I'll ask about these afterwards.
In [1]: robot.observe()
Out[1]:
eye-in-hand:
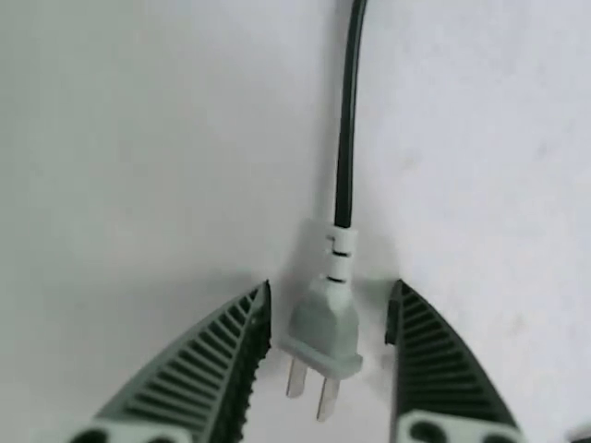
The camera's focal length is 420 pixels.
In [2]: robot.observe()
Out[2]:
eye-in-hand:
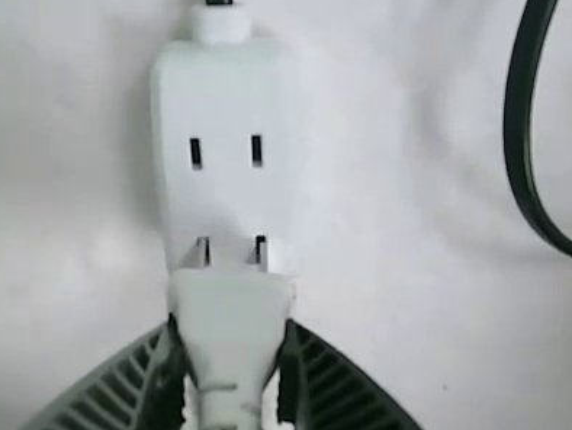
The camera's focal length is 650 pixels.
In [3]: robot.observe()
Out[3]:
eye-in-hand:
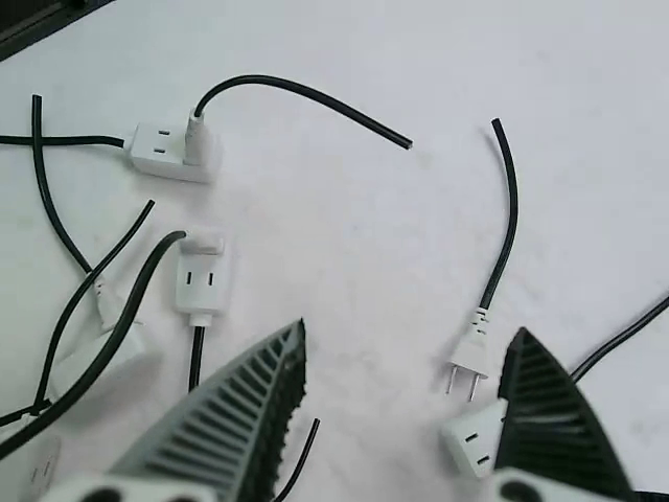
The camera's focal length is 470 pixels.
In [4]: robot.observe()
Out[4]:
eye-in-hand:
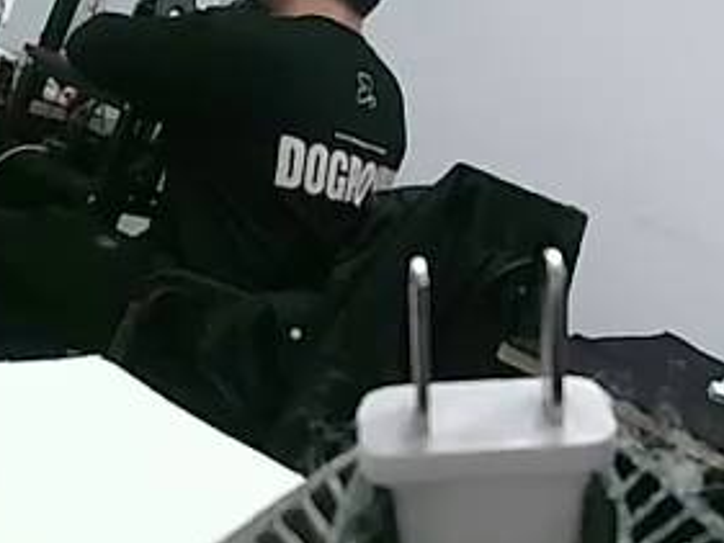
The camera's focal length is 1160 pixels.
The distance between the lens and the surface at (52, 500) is 57.4 cm.
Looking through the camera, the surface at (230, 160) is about 165.0 cm away.
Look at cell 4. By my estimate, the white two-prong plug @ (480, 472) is 11.5 cm from the camera.
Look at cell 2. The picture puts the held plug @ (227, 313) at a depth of 11.8 cm.
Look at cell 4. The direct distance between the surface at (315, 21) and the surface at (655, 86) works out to 102.1 cm.
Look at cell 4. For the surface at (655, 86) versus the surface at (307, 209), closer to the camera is the surface at (307, 209).
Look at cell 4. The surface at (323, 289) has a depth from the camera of 172.9 cm.
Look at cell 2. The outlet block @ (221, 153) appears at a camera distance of 12.8 cm.
